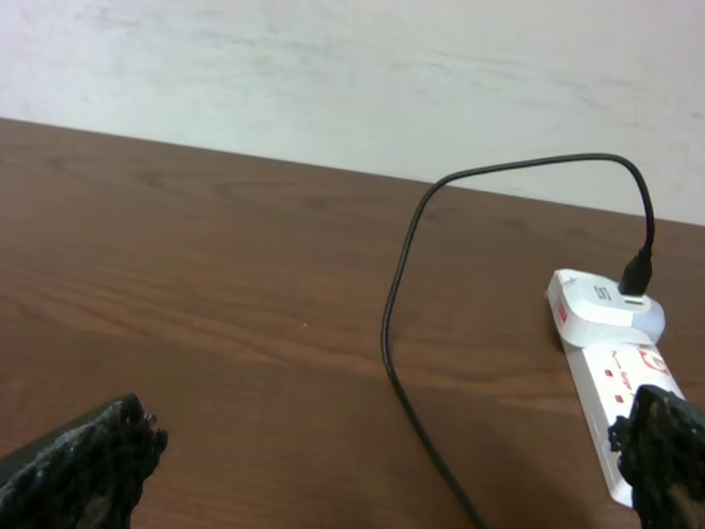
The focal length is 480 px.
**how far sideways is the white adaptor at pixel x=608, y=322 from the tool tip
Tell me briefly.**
Measured left/right from the fingertips, the white adaptor at pixel x=608, y=322 sits 16.2 cm right.

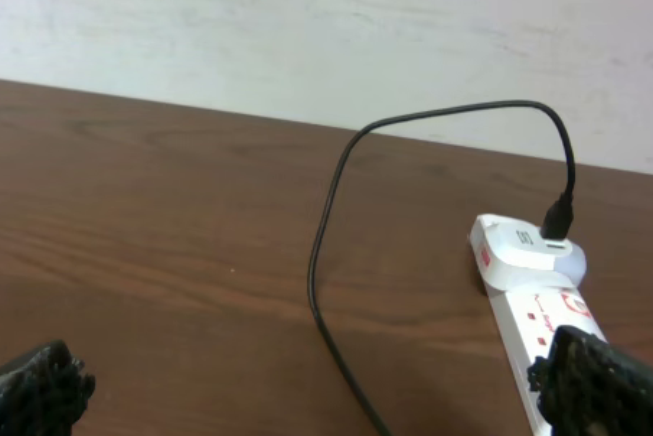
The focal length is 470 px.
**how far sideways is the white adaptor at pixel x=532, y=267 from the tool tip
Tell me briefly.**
Measured left/right from the fingertips, the white adaptor at pixel x=532, y=267 sits 16.6 cm right.

